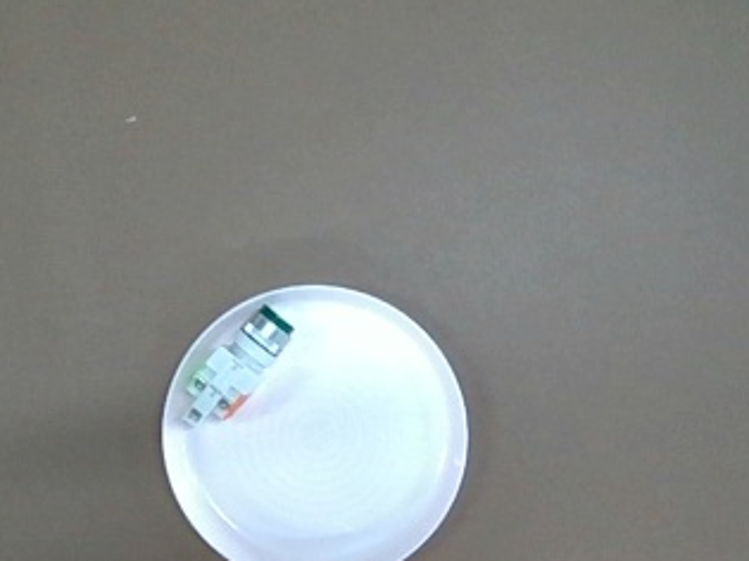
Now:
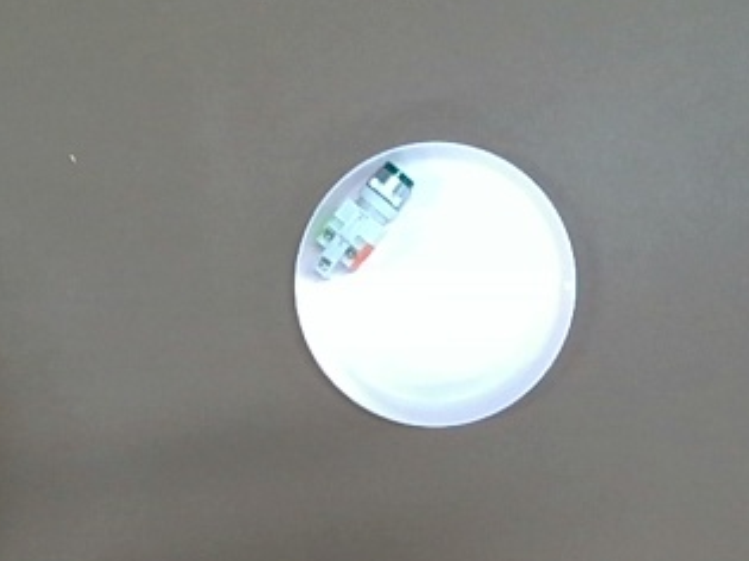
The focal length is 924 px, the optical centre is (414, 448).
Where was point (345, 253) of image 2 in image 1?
[218, 404]
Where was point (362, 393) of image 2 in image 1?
[241, 552]
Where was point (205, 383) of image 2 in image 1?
[62, 538]
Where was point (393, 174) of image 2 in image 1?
[270, 319]
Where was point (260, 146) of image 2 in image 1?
[124, 282]
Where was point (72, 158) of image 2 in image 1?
out of view
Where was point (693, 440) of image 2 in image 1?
out of view
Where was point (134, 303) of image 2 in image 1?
out of view
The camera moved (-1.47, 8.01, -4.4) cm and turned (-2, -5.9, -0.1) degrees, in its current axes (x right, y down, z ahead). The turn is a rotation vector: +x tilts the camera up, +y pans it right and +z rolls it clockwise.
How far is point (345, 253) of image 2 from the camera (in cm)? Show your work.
In image 1: (218, 404)
Lens distortion: small
Without the rotation = (218, 404) rotated by (2, 5.9, 0.1) degrees = (315, 372)
Shift in y = 372 − 253 = 119 px
Pixels from centre = 372 − 448 = -76 px
Depth = (focal length × move down − pixels from centre × move ahead) ÷ shift = (924 × 8.01 − (-76) × (-4.4)) ÷ 119 = (7401.24 − 334.4) ÷ 119 = 7066.84 ÷ 119 = 59.4 cm
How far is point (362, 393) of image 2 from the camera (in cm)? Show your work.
In image 1: (241, 552)
Lens distortion: small
Without the rotation = (241, 552) rotated by (2, 5.9, 0.1) degrees = (338, 518)
Shift in y = 518 − 393 = 125 px
Pixels from centre = 518 − 448 = 70 px
Depth = (focal length × move down − pixels from centre × move ahead) ÷ shift = (924 × 8.01 − 70 × (-4.4)) ÷ 125 = (7401.24 − (-308)) ÷ 125 = 7709.24 ÷ 125 = 61.7 cm
